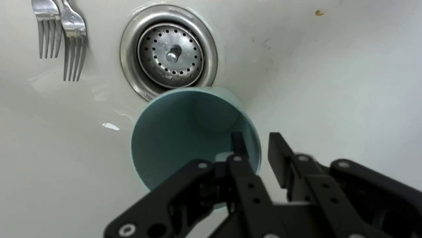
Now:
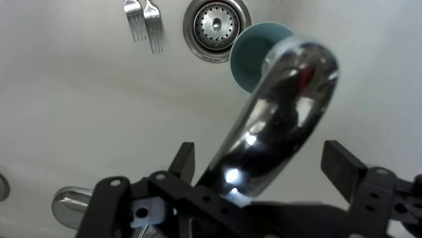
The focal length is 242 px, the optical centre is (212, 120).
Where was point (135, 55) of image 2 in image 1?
[46, 75]
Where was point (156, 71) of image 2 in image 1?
[76, 103]
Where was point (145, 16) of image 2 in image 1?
[64, 24]
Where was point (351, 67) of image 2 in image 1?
[351, 154]
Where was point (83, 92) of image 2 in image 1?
out of view
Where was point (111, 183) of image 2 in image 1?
on the gripper
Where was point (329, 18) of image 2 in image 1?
[331, 80]
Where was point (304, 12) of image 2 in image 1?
[297, 64]
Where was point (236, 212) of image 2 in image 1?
on the gripper
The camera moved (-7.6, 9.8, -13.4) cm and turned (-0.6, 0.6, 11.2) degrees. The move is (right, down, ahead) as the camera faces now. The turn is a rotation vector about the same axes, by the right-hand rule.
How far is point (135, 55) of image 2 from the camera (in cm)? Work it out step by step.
Match in image 1: (46, 75)
Lens distortion: small
Without the rotation = (46, 75) rotated by (0.6, -0.6, -11.2) degrees = (36, 106)
Shift in x = 36 - 135 = -99 px
Pixels from centre = 36 - 212 = -176 px
Depth = (focal length × move right - pixels from centre × move ahead) / shift = (242 × (-7.6) - (-176) × (-13.4)) / (-99) = (-1839.2 - 2358.4) / (-99) = -4197.6 / (-99) = 42.4 cm
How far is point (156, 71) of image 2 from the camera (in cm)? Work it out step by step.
Match in image 1: (76, 103)
Lens distortion: small
Without the rotation = (76, 103) rotated by (0.6, -0.6, -11.2) degrees = (72, 128)
Shift in x = 72 - 156 = -84 px
Pixels from centre = 72 - 212 = -140 px
Depth = (focal length × move right - pixels from centre × move ahead) / shift = (242 × (-7.6) - (-140) × (-13.4)) / (-84) = (-1839.2 - 1876) / (-84) = -3715.2 / (-84) = 44.2 cm
